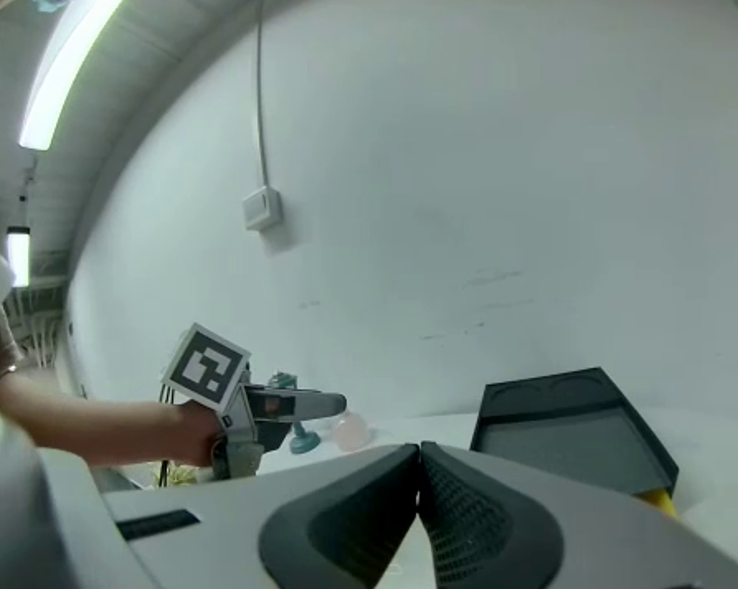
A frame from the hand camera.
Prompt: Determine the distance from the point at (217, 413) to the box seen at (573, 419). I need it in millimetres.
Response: 403

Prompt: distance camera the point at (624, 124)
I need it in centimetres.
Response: 30.6

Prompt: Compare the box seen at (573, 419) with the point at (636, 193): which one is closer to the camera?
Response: box seen at (573, 419)

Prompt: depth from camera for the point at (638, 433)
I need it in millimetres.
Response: 144

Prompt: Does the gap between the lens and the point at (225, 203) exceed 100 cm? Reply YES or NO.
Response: NO

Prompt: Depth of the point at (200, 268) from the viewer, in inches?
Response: 30.7

